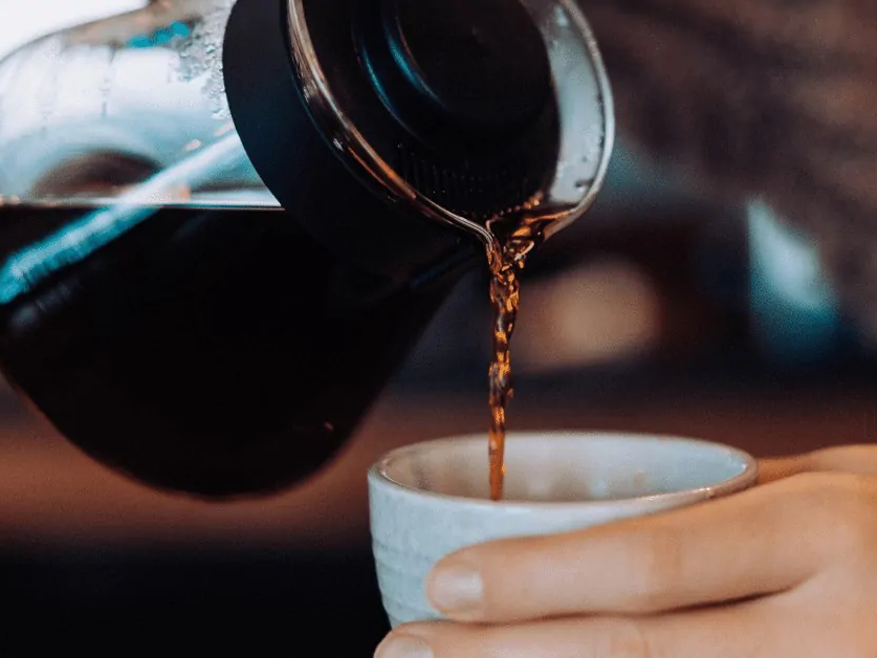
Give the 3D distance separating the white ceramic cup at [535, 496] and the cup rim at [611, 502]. Close to 64 mm.
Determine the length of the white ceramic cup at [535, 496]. I'd guess 81 mm.
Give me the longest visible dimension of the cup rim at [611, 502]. It comes to about 77 mm.
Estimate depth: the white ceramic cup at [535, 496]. The white ceramic cup at [535, 496] sits about 378 mm away.
